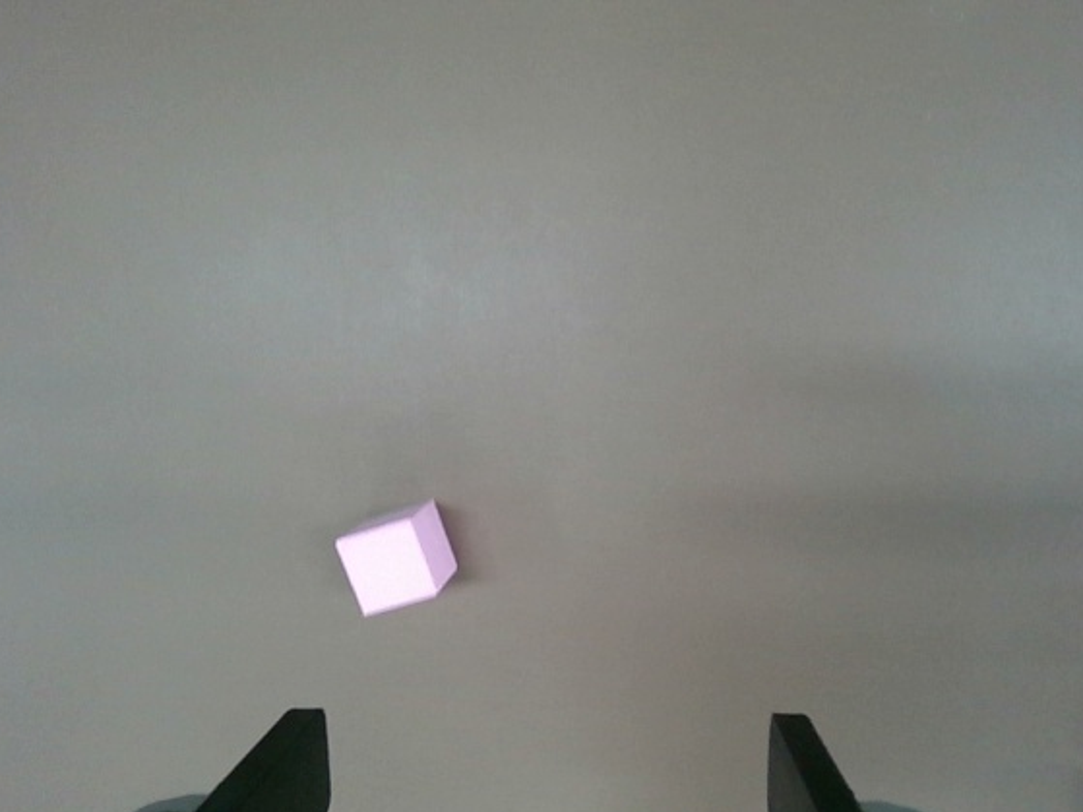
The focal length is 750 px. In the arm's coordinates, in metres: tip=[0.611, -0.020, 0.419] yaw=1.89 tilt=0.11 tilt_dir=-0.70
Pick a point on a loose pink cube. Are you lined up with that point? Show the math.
Loose pink cube: at (396, 557)
Where the gripper would land: (632, 474)
Error right in the image ~ -0.171 m
Error up in the image ~ -0.052 m
Image right, in the arm's axes = (cos(yaw), sin(yaw)) = (cos(1.89), sin(1.89)) = (-0.314, 0.949)
Image up, in the arm's axes = (-sin(yaw), cos(yaw)) = (-0.949, -0.314)
Move = error right * image right + error up * image up = -0.171 * (-0.314, 0.949) + (-0.052) * (-0.949, -0.314) = (0.103, -0.146) m
New position = tip + move = (0.611, -0.020) + (0.103, -0.146) = (0.714, -0.166) m
Distance to move = sqrt(0.103**2 + (-0.146)**2) = 0.179 m
Lined up (within 0.02 m)? 0.179 >= 0.02, so no
